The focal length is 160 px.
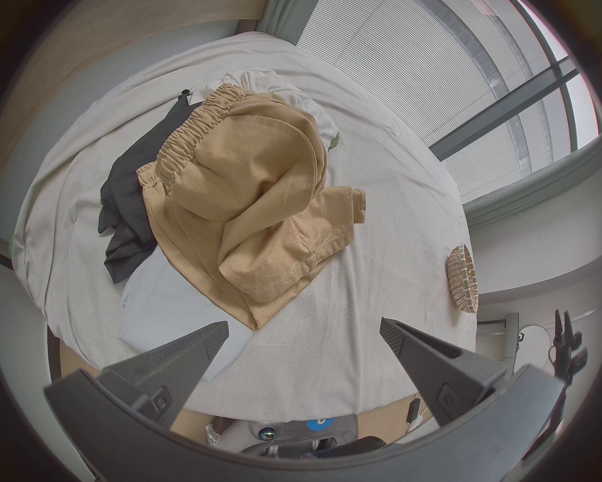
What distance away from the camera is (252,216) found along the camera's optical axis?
141 millimetres

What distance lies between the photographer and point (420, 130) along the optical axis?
946 mm

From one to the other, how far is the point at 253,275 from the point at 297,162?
0.367 feet

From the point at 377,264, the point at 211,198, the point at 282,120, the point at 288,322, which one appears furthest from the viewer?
the point at 377,264

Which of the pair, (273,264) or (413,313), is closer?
(273,264)

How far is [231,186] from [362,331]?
31.2cm

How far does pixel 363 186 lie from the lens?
0.375 meters

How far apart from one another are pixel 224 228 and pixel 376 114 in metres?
0.862

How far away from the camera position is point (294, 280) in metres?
0.212

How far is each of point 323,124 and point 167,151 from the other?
1.178 feet

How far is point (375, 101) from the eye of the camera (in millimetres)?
710

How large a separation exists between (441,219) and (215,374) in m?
0.894

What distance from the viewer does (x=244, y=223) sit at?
145 mm

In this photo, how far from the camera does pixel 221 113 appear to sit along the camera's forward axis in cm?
10.9

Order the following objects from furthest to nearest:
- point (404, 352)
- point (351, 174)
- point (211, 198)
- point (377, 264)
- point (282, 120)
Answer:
1. point (351, 174)
2. point (377, 264)
3. point (211, 198)
4. point (282, 120)
5. point (404, 352)

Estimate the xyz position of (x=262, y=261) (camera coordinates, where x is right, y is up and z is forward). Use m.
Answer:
(-0.038, -0.020, 0.159)

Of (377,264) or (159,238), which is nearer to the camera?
(159,238)

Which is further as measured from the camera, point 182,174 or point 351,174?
point 351,174

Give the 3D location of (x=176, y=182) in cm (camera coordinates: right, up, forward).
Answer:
(-10.4, 5.0, 11.2)

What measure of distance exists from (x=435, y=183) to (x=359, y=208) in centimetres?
79.2

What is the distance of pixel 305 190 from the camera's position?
12.8 centimetres

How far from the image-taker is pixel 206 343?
0.067 m

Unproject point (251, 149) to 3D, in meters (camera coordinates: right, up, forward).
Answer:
(-0.037, 0.069, 0.110)
